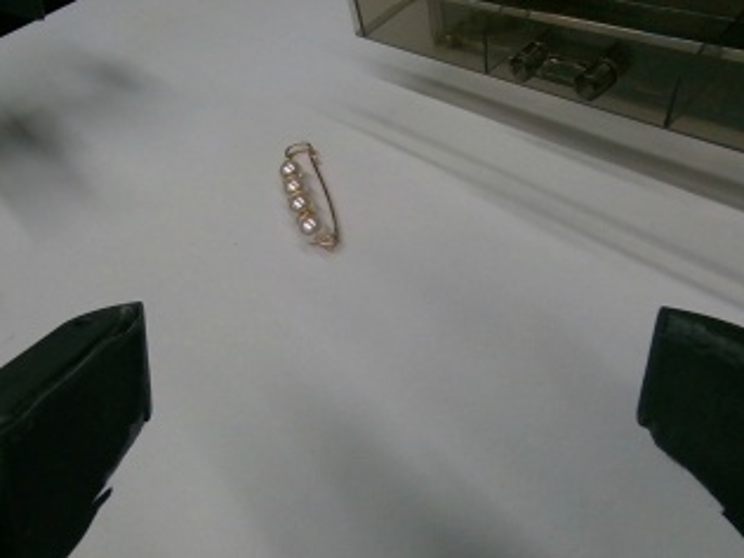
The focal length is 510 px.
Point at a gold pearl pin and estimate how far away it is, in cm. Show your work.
Location: (321, 231)
Endpoints: (291, 204), (329, 192)
Apparent size = sqrt((329 - 291)**2 + (204 - 192)**2) = 40 px
Physical size ~ 1.9 cm
Depth = focal length * physical size / apparent size = 510 * 1.9 / 40 = 24.2 cm
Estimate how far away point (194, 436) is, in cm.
17.7
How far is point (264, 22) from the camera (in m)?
0.372
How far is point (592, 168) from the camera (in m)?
0.210
